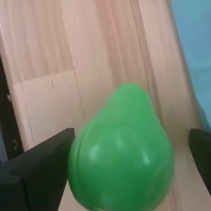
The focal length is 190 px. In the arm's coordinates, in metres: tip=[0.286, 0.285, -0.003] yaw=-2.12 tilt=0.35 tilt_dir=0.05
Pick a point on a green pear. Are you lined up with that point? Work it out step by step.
Green pear: pixel (121, 158)
Going straight down, the gripper lands at: (137, 136)
Error right in the picture ~ -0.002 m
Error up in the picture ~ 0.000 m
Picture right, in the arm's axes = (cos(yaw), sin(yaw)) = (cos(-2.12), sin(-2.12)) = (-0.522, -0.853)
Picture up, in the arm's axes = (-sin(yaw), cos(yaw)) = (0.853, -0.522)
Move = error right * picture right + error up * picture up = -0.002 * (-0.522, -0.853) + 0.000 * (0.853, -0.522) = (0.001, 0.002) m
Goal = tip + move = (0.286, 0.285) + (0.001, 0.002) = (0.287, 0.287) m
Length of the move = sqrt(0.001**2 + 0.002**2) = 0.002 m
Lined up (within 0.02 m)? 0.002 < 0.02, so yes
